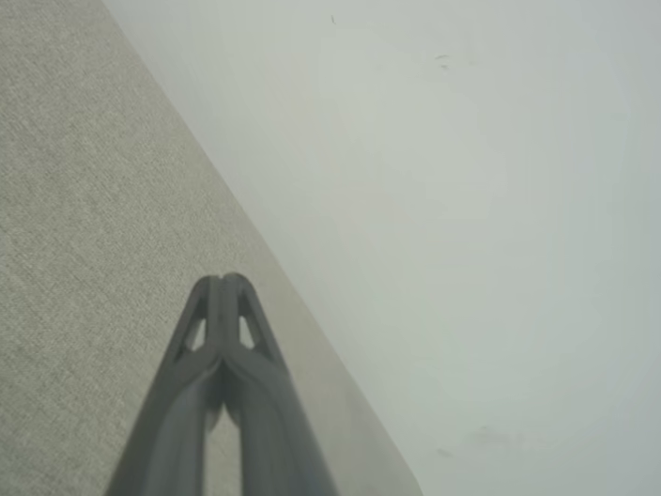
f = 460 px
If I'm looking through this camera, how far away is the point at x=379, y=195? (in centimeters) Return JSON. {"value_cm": 66.7}
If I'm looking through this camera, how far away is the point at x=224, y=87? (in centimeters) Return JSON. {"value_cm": 58.6}
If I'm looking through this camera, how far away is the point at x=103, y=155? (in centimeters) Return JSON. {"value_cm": 24.9}
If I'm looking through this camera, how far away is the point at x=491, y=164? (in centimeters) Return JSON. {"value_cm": 64.8}
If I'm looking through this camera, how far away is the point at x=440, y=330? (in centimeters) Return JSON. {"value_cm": 79.4}
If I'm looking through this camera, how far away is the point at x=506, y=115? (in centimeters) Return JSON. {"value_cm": 61.5}
